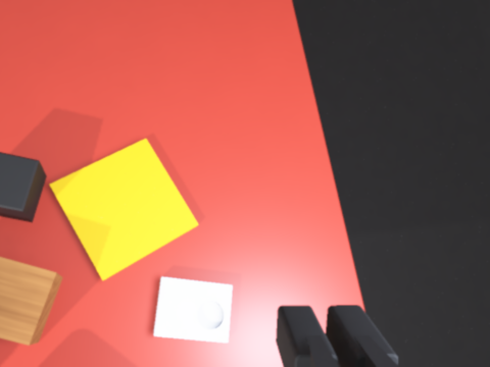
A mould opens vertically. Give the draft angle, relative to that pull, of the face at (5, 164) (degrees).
90
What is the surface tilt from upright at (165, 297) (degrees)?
90
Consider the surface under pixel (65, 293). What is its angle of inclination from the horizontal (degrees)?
0
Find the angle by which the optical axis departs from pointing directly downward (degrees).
24
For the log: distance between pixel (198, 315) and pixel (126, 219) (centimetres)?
10.7
